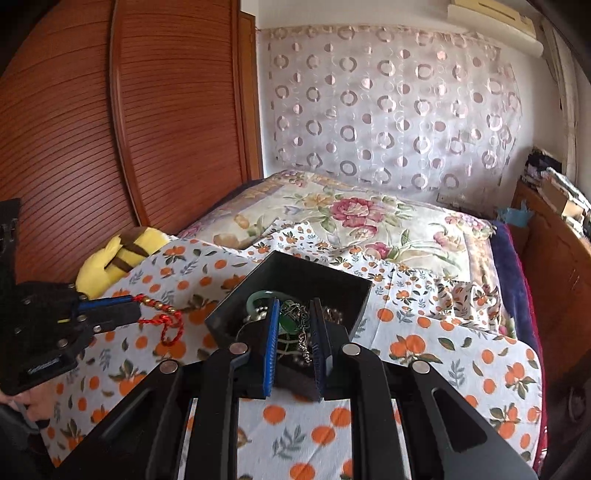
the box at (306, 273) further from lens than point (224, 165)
No
